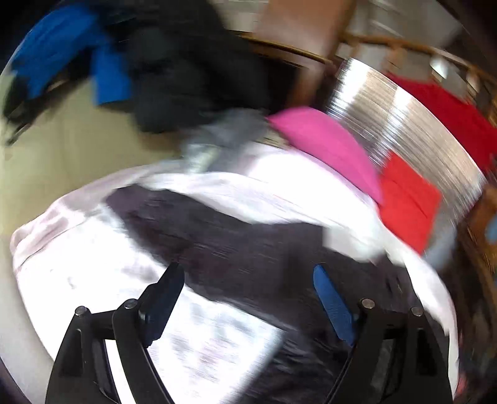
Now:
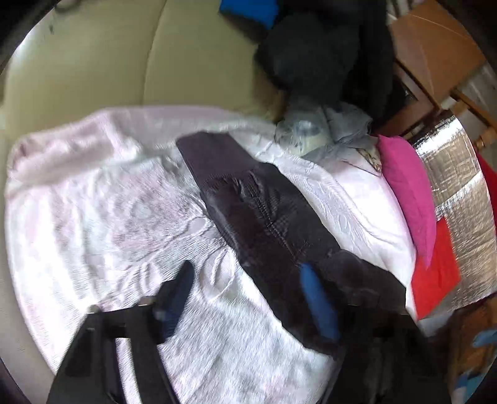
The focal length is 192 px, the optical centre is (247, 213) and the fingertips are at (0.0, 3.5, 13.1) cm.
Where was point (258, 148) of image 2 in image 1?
[160, 183]
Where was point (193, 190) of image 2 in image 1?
[120, 225]
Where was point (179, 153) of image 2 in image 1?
[107, 207]
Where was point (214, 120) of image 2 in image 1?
[123, 178]
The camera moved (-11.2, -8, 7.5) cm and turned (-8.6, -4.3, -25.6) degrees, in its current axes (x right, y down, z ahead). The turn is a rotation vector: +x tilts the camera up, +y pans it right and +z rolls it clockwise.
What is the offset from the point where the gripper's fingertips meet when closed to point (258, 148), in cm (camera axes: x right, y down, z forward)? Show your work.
Match in image 1: (160, 183)
Lens distortion: too large to triangulate
Depth by eye ≈ 26.9 cm
Right of the camera ≈ 1.6 cm
Down from the camera ≈ -9.5 cm
From the fingertips = (right, down, depth) - fingertips = (1.6, -9.5, 26.9) - (0.0, 3.5, 13.1) = (1.6, -13.0, 13.8) cm
Is that point where the fingertips would close? no
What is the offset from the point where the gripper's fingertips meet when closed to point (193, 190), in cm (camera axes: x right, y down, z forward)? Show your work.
Match in image 1: (120, 225)
Lens distortion: too large to triangulate
Depth by eye ≈ 17.9 cm
Right of the camera ≈ -5.2 cm
Down from the camera ≈ -2.2 cm
From the fingertips = (right, down, depth) - fingertips = (-5.2, -2.2, 17.9) - (0.0, 3.5, 13.1) = (-5.2, -5.7, 4.8) cm
Is that point where the fingertips would close? no
